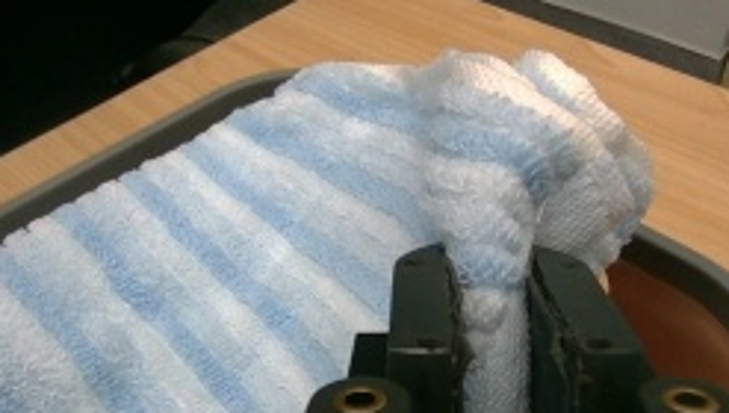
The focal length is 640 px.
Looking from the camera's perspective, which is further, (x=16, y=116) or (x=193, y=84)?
(x=16, y=116)

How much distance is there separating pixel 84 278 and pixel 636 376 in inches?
4.63

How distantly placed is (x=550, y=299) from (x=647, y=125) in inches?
10.78

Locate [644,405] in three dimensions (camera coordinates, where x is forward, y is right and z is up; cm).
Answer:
(6.3, 2.9, -2.1)

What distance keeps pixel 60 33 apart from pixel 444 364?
136.6cm

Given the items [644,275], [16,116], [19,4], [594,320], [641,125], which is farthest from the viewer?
[16,116]

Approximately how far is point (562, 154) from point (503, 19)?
1.075 feet

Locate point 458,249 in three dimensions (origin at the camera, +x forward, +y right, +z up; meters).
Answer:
(0.104, 0.016, -0.007)

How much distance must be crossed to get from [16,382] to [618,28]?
4.665 ft

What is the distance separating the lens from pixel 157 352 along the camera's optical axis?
132mm

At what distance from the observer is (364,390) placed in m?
0.07

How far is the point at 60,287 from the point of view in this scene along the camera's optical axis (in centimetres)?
14.0

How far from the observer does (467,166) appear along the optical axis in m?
0.12

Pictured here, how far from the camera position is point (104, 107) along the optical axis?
15.47 inches

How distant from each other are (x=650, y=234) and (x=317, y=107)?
0.09 meters

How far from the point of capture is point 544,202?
11.7 centimetres

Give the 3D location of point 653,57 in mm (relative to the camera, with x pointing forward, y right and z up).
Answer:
(1281, 591, 305)

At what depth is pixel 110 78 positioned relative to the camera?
1.38 metres

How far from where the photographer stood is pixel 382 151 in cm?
16.2

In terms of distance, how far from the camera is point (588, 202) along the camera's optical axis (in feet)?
0.40

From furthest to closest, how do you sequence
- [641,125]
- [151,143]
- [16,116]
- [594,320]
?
[16,116] → [641,125] → [151,143] → [594,320]

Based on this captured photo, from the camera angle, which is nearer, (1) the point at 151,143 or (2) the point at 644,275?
(2) the point at 644,275

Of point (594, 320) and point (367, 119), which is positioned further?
point (367, 119)
